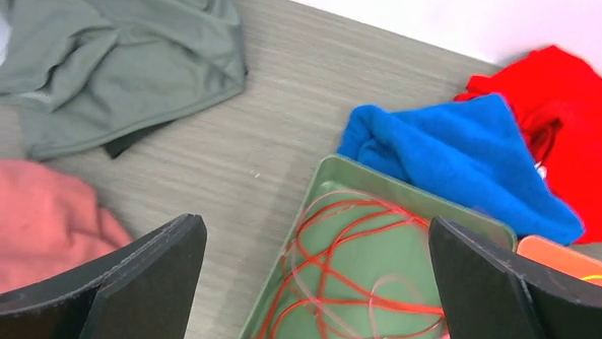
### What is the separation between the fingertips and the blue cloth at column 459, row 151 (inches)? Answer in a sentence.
Measured from the fingertips, the blue cloth is 10.2 inches away.

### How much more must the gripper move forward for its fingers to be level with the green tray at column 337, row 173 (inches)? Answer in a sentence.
The forward offset of the green tray at column 337, row 173 from the gripper's fingertips along the gripper's pointing direction is 6.5 inches.

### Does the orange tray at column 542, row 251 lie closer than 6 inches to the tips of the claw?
no

